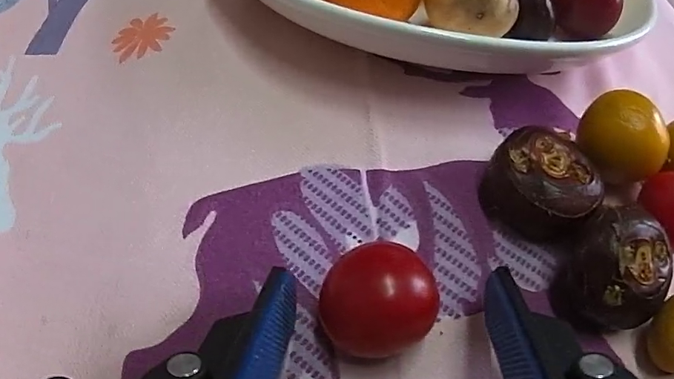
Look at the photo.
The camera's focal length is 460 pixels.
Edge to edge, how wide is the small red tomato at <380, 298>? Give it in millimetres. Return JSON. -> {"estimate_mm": 30}
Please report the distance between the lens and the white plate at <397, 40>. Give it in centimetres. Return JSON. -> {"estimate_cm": 15.7}
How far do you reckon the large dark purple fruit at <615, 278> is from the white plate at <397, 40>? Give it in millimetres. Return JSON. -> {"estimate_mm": 107}
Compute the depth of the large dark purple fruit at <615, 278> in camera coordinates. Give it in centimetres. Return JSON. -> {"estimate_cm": 11.6}
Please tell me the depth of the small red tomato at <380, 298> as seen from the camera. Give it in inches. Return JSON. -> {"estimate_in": 4.1}
